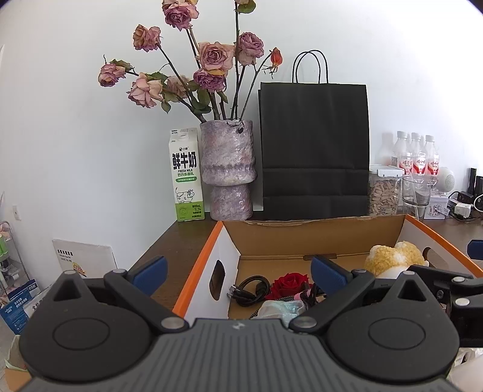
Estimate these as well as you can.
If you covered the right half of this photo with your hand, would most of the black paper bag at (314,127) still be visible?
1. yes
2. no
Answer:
2.
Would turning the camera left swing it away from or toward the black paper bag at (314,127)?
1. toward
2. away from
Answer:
2.
